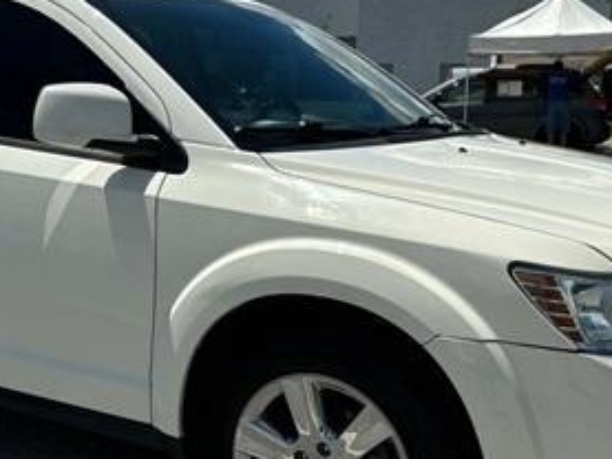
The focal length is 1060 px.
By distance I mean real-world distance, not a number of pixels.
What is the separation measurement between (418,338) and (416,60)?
40.7m

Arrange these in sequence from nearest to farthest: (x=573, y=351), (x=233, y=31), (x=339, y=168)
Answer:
(x=573, y=351), (x=339, y=168), (x=233, y=31)

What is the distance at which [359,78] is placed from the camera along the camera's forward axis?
415cm

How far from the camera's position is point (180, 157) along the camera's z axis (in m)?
3.18

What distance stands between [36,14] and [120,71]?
452 mm

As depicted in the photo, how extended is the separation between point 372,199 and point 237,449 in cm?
84

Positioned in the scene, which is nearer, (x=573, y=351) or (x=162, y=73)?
(x=573, y=351)

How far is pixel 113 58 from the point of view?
3369 mm

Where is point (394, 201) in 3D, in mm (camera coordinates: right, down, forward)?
(237, -72, 2889)

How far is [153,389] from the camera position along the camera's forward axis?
321cm

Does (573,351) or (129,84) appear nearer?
(573,351)

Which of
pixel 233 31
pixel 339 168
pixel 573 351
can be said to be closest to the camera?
pixel 573 351

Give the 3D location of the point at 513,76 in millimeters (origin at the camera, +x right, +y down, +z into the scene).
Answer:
(3740, -2747, 19702)

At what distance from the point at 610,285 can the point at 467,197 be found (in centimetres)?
47

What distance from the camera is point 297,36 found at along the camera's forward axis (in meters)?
4.21

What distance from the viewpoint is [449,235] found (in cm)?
275

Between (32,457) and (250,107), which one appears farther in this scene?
(32,457)

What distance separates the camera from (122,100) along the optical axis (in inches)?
121

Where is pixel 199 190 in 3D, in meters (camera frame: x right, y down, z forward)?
(-0.31, -0.11, 3.10)

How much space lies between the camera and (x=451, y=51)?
139 ft

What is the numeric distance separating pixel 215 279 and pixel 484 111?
56.1 feet

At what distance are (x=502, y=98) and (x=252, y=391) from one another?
17.2m

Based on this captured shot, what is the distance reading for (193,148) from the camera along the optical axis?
10.4 feet
